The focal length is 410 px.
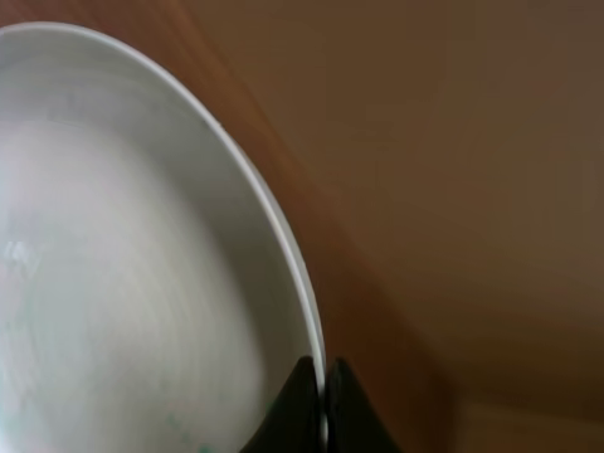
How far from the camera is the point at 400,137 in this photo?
40.7cm

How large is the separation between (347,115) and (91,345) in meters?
0.338

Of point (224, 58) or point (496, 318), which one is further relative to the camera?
point (496, 318)

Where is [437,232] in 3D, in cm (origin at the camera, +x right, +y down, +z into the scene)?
(16.5, 0.7, 48.8)

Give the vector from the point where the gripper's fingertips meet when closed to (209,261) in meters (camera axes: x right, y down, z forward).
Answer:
(-0.030, -0.025, 0.018)

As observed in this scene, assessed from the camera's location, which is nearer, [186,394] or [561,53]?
[186,394]

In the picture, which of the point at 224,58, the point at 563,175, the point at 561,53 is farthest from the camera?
the point at 224,58

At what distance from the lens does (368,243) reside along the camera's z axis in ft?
1.842

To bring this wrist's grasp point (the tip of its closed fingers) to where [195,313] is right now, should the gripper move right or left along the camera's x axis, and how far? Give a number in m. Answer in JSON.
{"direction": "left", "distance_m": 0.034}

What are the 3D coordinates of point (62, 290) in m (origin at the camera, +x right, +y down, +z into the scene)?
(-0.076, 0.020, 0.133)

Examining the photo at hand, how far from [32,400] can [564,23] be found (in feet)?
1.210

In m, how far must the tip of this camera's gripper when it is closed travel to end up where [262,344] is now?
0.023

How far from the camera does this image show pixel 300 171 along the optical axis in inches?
19.96

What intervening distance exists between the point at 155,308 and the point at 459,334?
2.031 ft

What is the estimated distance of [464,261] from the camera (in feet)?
1.666

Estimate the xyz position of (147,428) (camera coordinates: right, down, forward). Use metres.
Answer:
(-0.048, 0.063, 0.130)

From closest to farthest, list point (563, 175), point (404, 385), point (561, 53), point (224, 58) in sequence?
point (561, 53) → point (563, 175) → point (224, 58) → point (404, 385)

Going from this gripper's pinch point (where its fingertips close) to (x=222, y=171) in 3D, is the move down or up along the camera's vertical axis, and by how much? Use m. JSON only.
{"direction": "up", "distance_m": 0.049}

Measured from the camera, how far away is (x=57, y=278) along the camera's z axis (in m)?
0.133

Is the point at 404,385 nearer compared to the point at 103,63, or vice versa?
the point at 103,63

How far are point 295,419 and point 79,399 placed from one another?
0.106 meters

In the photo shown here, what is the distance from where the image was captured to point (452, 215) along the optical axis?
1.501 feet

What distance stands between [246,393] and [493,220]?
0.399m

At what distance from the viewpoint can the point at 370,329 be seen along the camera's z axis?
60.0 centimetres

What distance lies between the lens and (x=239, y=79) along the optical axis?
0.437 meters

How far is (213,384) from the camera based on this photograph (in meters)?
0.120

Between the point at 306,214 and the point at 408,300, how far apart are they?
23.8 cm
